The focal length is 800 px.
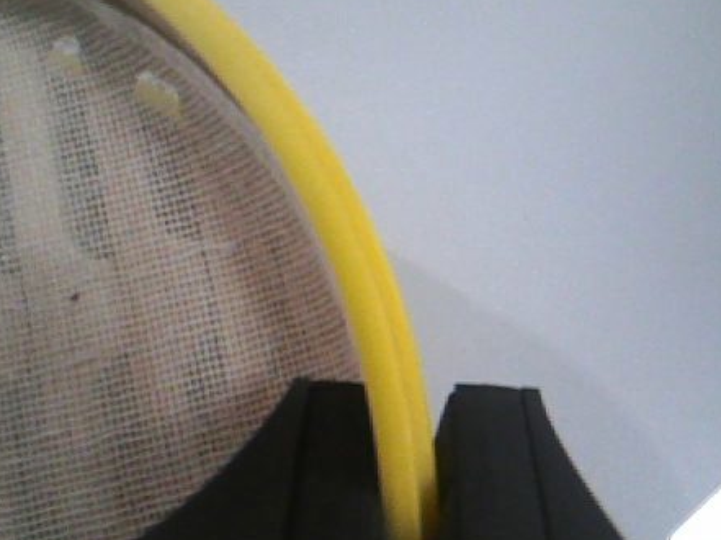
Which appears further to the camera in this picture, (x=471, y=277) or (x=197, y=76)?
(x=471, y=277)

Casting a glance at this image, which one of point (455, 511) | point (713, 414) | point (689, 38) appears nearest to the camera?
point (455, 511)

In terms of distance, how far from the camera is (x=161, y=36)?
0.137 meters

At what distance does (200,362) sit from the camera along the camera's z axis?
143 millimetres

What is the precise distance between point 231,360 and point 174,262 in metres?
0.020

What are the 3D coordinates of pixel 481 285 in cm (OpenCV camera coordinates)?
(3.8, 0.5, 24.7)

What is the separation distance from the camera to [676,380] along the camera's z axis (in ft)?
0.772

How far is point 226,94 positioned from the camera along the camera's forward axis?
0.125 m

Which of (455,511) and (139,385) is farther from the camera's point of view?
(139,385)

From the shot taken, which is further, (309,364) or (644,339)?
(644,339)

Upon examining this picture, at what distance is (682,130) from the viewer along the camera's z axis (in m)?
0.256

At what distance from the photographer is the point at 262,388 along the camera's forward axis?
0.141 m

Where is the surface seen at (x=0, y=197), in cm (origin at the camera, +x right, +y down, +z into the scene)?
(-6.4, -1.3, 15.0)

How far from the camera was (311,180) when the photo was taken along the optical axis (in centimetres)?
10.2

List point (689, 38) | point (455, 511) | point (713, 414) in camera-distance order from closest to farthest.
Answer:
point (455, 511) → point (713, 414) → point (689, 38)

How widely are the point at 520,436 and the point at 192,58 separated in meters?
0.080

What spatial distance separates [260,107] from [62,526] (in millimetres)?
83

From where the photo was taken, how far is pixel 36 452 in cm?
14.4

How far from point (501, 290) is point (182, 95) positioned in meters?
0.133

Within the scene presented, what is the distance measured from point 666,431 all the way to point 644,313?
35 millimetres

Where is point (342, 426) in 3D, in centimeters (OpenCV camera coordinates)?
(-0.2, 2.0, 10.3)

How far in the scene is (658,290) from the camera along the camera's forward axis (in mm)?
243

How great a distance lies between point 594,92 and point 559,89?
0.011 metres
